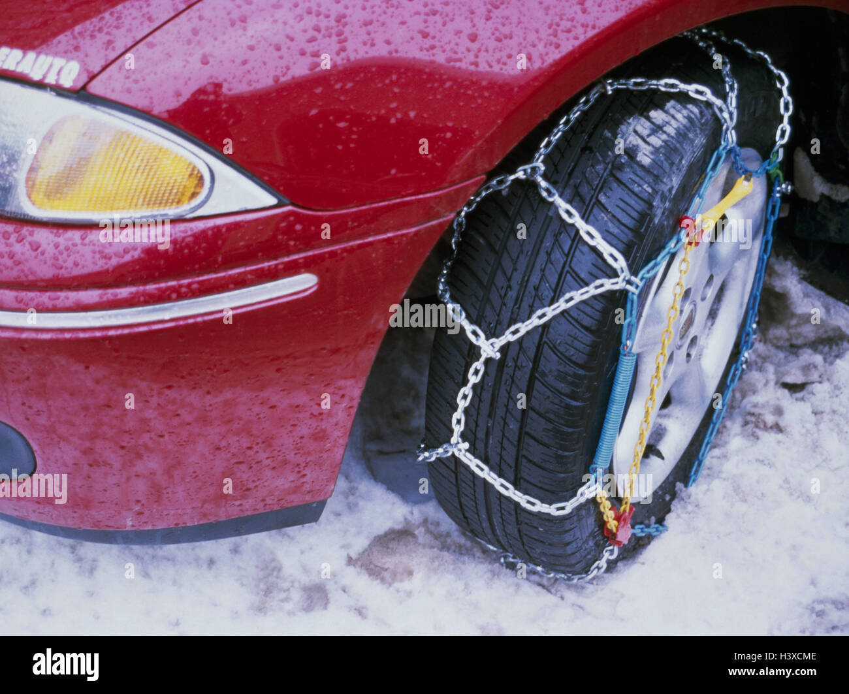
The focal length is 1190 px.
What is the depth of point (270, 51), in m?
0.98
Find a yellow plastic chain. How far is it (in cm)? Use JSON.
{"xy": [667, 337], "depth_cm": 124.2}
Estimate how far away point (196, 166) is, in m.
0.99
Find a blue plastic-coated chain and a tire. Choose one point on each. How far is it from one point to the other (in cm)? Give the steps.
Blue plastic-coated chain: at (631, 326), depth ~ 116.5 cm
Tire: at (591, 323), depth ~ 112.3 cm
Offset across the image ~ 4.5 cm
Depth offset = 116.5 - 112.3 = 4.2 cm
Straight-line distance = sqrt(offset across the image**2 + depth offset**2) = sqrt(4.5**2 + 4.2**2) = 6.2 cm
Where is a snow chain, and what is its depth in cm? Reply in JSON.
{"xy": [622, 282], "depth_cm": 111.3}
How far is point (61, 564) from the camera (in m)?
1.40
